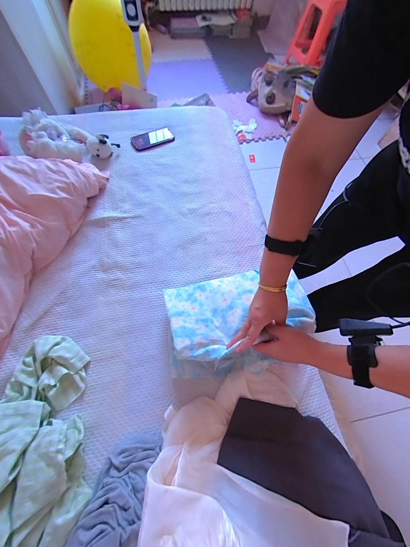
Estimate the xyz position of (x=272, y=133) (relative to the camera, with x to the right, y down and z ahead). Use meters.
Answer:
(0.552, -1.152, 1.730)

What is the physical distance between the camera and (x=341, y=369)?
33.5 centimetres

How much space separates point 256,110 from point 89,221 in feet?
5.959

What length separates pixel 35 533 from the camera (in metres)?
0.393

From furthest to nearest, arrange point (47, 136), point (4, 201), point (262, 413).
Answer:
point (47, 136)
point (4, 201)
point (262, 413)

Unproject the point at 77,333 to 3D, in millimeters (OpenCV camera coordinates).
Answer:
(-353, 166, 581)

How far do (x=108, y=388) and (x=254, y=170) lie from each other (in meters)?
1.585

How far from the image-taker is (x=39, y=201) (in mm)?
622

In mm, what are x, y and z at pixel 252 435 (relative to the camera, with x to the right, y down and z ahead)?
(104, 354, 458)

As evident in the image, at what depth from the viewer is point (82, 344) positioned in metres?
0.571

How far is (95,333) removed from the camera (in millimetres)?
582

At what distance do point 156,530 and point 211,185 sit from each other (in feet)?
2.969

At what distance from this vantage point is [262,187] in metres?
1.514

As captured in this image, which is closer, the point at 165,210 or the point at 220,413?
the point at 220,413

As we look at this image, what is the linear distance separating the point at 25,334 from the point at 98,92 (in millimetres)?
2403

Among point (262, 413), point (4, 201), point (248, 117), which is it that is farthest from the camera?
point (248, 117)

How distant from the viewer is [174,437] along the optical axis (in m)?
0.461

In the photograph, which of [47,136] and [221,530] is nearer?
[221,530]

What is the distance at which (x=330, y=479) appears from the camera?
1.441ft

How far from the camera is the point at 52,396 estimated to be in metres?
0.506

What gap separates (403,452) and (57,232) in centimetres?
166.7

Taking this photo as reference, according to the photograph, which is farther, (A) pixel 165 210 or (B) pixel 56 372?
(A) pixel 165 210

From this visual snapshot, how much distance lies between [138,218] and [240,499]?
765mm
